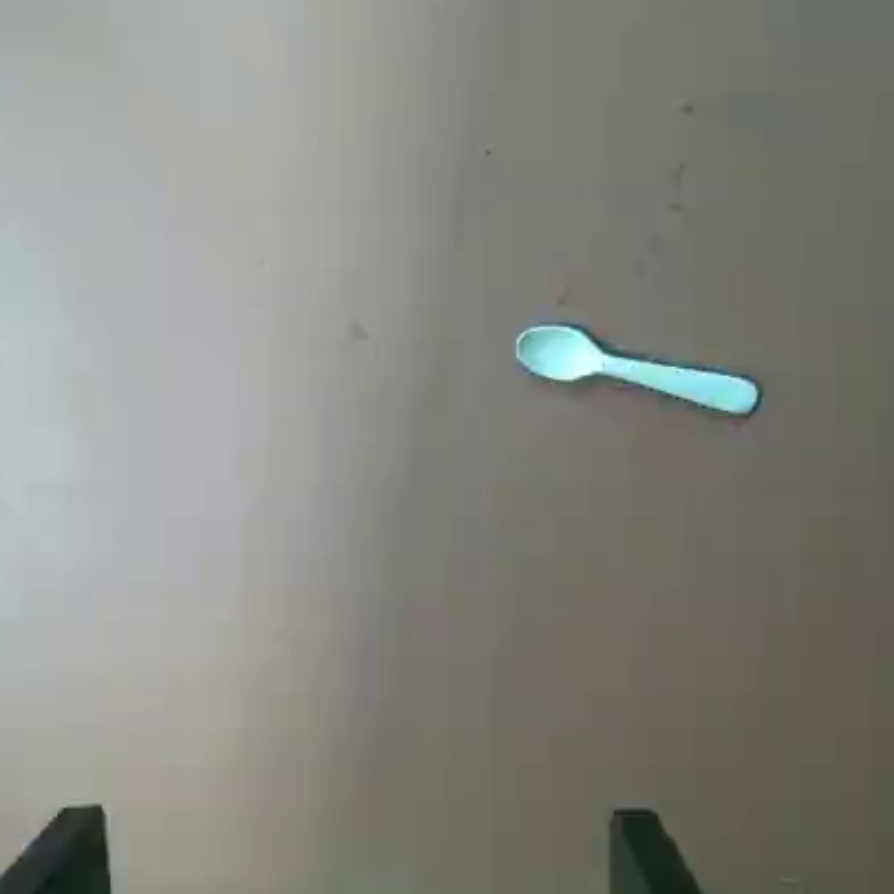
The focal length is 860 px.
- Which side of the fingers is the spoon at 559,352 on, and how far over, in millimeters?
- Right by 101 millimeters
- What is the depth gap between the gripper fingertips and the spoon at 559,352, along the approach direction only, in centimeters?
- 40.9 centimeters
